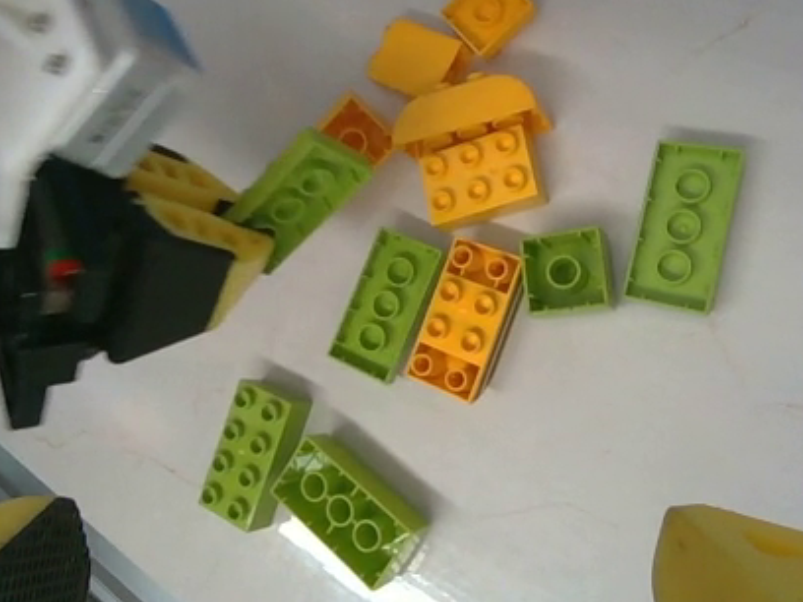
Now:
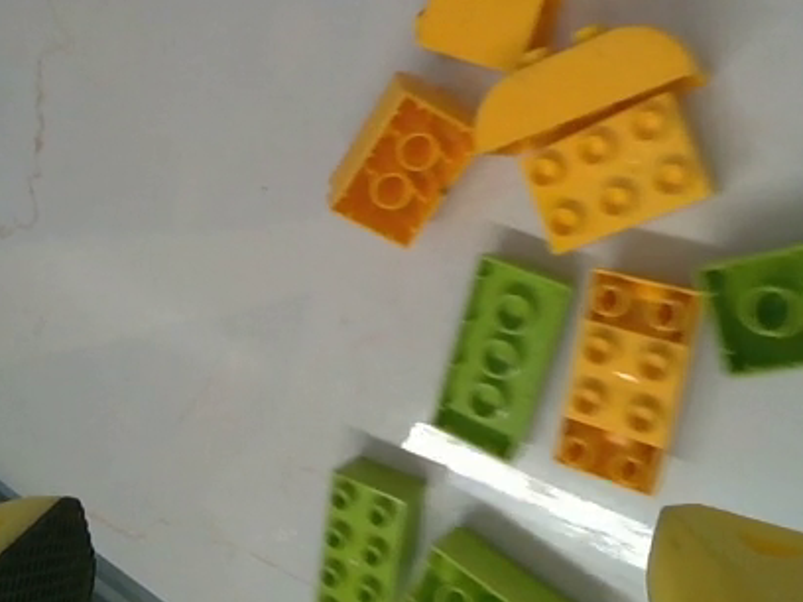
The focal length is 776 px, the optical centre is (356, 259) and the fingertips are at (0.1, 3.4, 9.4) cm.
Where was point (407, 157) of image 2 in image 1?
[343, 145]
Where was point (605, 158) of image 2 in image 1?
[474, 161]
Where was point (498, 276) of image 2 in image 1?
[392, 244]
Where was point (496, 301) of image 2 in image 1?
[389, 262]
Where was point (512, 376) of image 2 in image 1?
[392, 318]
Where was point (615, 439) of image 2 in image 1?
[451, 358]
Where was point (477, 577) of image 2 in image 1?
[337, 464]
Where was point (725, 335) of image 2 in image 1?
[533, 285]
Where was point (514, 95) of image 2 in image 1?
[423, 108]
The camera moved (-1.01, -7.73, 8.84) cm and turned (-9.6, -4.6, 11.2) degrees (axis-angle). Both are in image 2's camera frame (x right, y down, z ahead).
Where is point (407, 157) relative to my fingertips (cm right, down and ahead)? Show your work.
In image 1: (343, 145)
Lens distortion: small
Corrected for the turn = (343, 145) rotated by (9.6, 4.6, -11.2) degrees = (370, 7)
Parallax in y = 7 - 157 = -150 px
Pixels from centre = 7 - 259 = -252 px
Depth = (focal length * move down - pixels from centre * move ahead) / parallax = (776 * (-7.73) - (-252) * 8.84) / (-150) = (-5998.48 - (-2227.68)) / (-150) = -3770.8 / (-150) = 25.1 cm
Right of the camera = (x - centre x) * depth / focal length = (407 - 356) * 25.1 / 776 = 1.6 cm
Down from the camera = (y - centre y) * depth / focal length = (157 - 259) * 25.1 / 776 = -3.3 cm
Offset = (right, down, depth) - fingertips = (1.6, -3.3, 25.1) - (0.1, 3.4, 9.4) = (1.5, -6.7, 15.7) cm
Between the fingers? no
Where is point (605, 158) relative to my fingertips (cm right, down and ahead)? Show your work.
In image 1: (474, 161)
Lens distortion: small
Corrected for the turn = (474, 161) rotated by (9.6, 4.6, -11.2) degrees = (509, -6)
Parallax in y = -6 - 158 = -164 px
Pixels from centre = -6 - 259 = -265 px
Depth = (focal length * move down - pixels from centre * move ahead) / parallax = (776 * (-7.73) - (-265) * 8.84) / (-164) = (-5998.48 - (-2342.6)) / (-164) = -3655.88 / (-164) = 22.3 cm
Right of the camera = (x - centre x) * depth / focal length = (605 - 356) * 22.3 / 776 = 7.2 cm
Down from the camera = (y - centre y) * depth / focal length = (158 - 259) * 22.3 / 776 = -2.9 cm
Offset = (right, down, depth) - fingertips = (7.2, -2.9, 22.3) - (0.1, 3.4, 9.4) = (7.1, -6.3, 12.9) cm
Between the fingers? no
